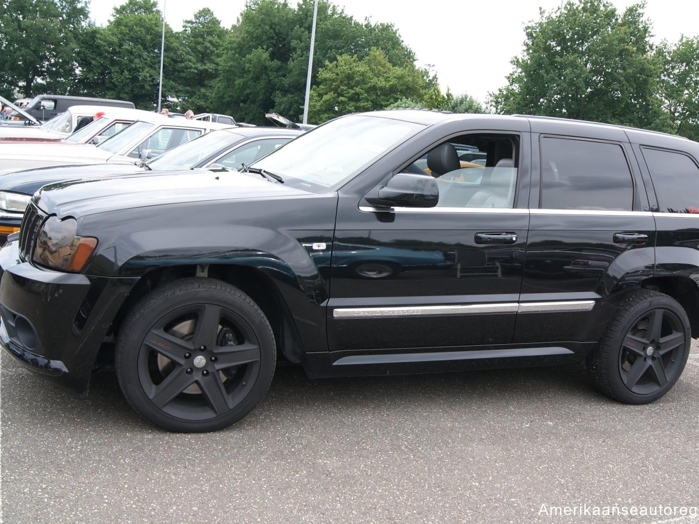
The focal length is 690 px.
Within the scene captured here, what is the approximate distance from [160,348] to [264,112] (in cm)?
6853

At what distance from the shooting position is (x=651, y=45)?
50843 mm

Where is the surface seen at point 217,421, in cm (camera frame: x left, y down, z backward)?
(67, 80, -350)

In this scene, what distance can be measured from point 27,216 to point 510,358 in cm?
283

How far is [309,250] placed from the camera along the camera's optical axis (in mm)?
3518

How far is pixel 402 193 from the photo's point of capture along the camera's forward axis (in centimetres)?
352

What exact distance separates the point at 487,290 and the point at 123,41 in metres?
75.6

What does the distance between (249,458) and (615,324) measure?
2.43m

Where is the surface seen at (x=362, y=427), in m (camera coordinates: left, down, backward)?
(-0.07, 0.91, -3.78)

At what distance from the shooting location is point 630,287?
427 cm

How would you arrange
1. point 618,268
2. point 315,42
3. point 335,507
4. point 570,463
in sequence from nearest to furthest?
point 335,507, point 570,463, point 618,268, point 315,42

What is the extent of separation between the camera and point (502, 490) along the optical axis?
3.21 metres

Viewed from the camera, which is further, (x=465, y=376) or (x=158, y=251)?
(x=465, y=376)

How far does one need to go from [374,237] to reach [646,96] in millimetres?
51210

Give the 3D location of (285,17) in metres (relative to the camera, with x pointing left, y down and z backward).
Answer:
(6.34, -24.38, -69.01)

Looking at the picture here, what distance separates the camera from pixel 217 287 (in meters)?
3.40

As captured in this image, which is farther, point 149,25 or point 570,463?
point 149,25

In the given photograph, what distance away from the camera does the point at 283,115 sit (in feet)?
217

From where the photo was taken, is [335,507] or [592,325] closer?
[335,507]

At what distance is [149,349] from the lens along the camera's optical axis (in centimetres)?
333

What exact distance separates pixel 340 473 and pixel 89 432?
1.25 metres

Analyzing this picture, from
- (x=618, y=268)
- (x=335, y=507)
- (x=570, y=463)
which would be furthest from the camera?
(x=618, y=268)

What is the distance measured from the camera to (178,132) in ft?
30.2
